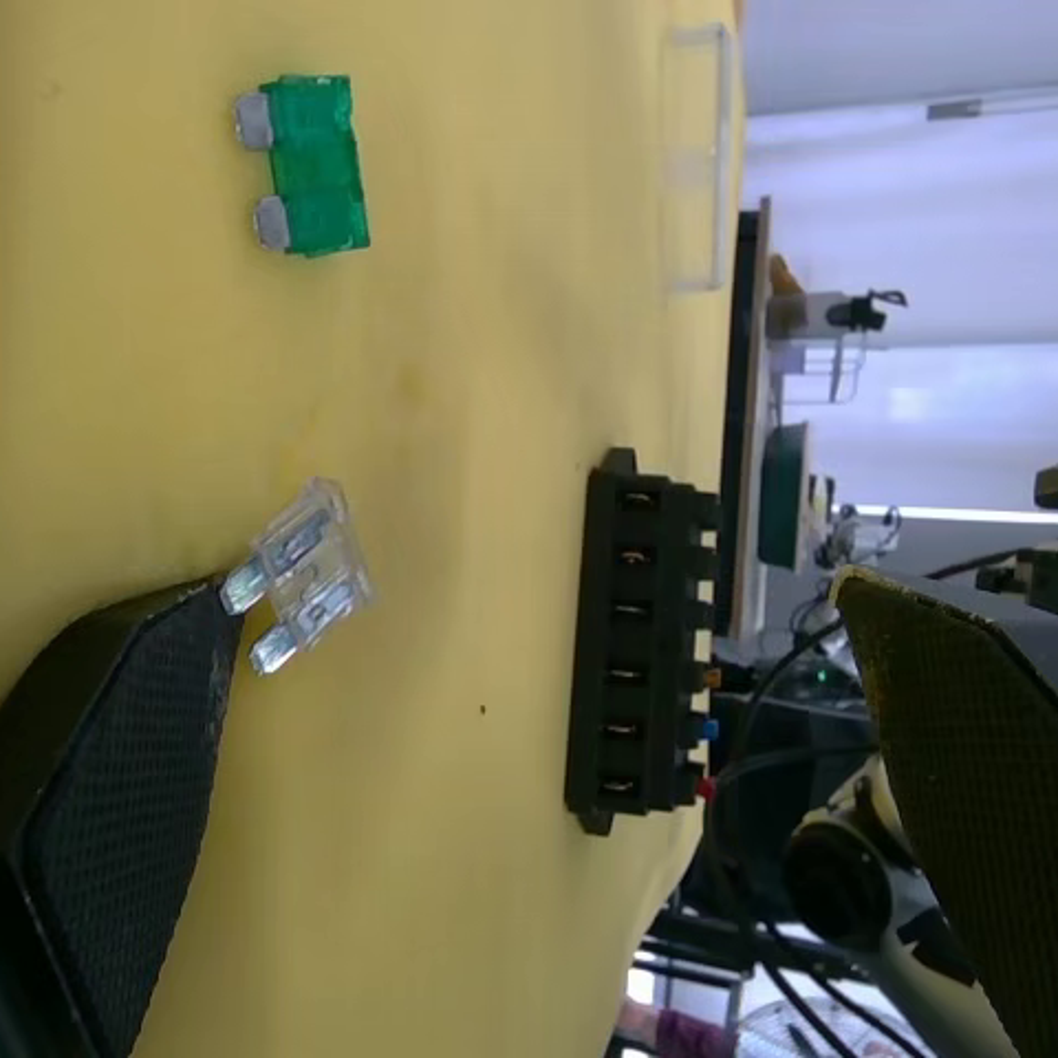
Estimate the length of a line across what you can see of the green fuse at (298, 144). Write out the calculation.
Real size ≈ 1.9 cm
Endpoints: (290, 75), (311, 256)
Size in the image = √((311 − 290)² + (256 − 75)²) = 182 px
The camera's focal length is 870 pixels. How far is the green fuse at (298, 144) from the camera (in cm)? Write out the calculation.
Distance = focal length × real size ÷ size in the image = 870 × 1.9 ÷ 182 = 9.1 cm
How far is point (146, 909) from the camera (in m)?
0.070
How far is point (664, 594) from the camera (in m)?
0.230
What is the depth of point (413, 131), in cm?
12.4
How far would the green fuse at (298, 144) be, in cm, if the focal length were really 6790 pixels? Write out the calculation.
Distance = focal length × real size ÷ size in the image = 6790 × 1.9 ÷ 182 = 70.9 cm
